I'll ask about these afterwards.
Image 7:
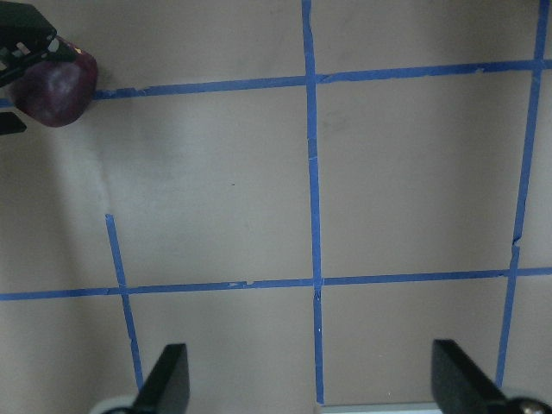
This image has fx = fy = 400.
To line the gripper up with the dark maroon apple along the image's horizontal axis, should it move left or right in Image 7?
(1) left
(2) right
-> (1) left
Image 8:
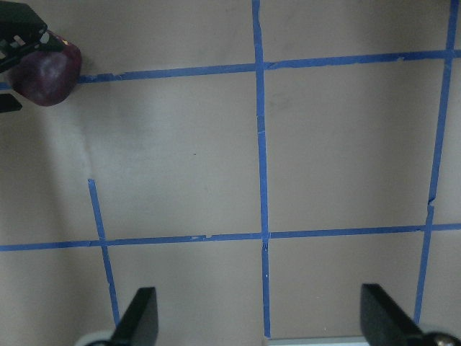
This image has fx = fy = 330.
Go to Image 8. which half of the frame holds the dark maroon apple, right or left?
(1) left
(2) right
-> (1) left
